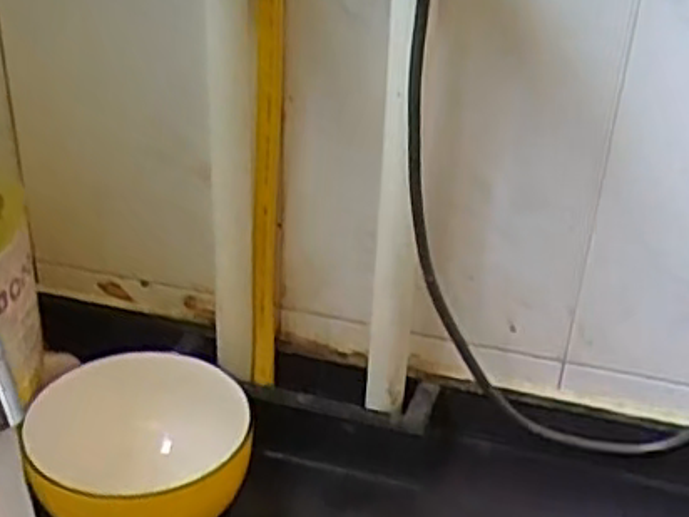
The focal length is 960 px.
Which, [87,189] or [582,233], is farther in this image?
[87,189]

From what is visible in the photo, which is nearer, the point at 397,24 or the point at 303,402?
the point at 397,24

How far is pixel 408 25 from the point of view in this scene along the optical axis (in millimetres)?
509

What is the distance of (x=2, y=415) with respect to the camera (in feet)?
0.877

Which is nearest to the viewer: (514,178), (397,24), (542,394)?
(397,24)

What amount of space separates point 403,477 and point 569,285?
16.5cm

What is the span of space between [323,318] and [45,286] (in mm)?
227

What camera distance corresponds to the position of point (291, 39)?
1.892 ft

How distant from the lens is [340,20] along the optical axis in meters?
0.563

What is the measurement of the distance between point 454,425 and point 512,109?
0.723 feet

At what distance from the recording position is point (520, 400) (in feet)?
2.169

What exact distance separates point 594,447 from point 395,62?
0.285 meters

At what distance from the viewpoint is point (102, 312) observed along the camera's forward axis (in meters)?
0.727

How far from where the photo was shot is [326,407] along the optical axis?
2.067 feet

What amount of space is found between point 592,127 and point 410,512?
0.266 m

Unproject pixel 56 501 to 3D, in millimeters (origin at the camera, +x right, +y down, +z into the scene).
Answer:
(-159, 134, 519)

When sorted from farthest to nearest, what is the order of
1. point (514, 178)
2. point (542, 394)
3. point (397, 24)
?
point (542, 394), point (514, 178), point (397, 24)

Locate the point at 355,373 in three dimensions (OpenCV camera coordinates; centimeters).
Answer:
(0.8, 8.3, 68.9)

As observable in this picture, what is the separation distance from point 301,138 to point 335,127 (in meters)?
0.023

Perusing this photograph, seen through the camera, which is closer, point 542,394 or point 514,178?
point 514,178

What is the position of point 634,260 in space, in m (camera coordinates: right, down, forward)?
(0.173, 0.001, 0.585)

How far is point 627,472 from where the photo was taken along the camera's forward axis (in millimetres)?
634

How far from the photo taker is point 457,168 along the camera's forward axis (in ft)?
1.908
